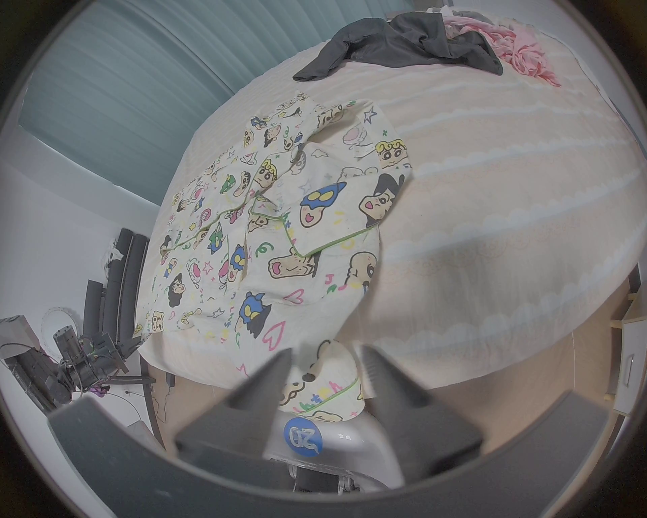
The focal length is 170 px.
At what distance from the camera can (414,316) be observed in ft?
0.404

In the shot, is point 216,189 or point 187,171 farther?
point 187,171

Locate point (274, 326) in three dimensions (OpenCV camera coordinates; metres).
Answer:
(-0.040, 0.056, 0.136)

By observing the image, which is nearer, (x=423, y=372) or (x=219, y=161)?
(x=423, y=372)

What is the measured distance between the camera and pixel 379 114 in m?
0.176

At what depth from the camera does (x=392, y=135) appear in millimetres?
163

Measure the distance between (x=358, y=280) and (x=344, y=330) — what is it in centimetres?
4.8

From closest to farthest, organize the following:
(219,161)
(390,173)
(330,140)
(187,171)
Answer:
(390,173) < (330,140) < (219,161) < (187,171)

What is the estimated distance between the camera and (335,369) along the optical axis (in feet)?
0.410

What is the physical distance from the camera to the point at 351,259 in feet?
0.471

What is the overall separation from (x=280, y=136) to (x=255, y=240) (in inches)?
7.89

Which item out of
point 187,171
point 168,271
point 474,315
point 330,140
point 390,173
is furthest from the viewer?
point 187,171

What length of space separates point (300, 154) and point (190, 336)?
1.112 feet

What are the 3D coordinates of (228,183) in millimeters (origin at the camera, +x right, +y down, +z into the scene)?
(-191, -152, 309)

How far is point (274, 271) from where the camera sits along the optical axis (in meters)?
0.177

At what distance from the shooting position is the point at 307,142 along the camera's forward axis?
0.221 m

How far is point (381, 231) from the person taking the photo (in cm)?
15.3

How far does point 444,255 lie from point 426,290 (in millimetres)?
32

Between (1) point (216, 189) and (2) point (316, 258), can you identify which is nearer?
(2) point (316, 258)

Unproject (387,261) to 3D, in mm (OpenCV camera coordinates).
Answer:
(55, 2, 144)

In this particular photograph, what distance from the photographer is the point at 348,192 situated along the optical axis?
0.156 m

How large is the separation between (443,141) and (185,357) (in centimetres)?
50.0

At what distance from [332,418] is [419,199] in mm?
215
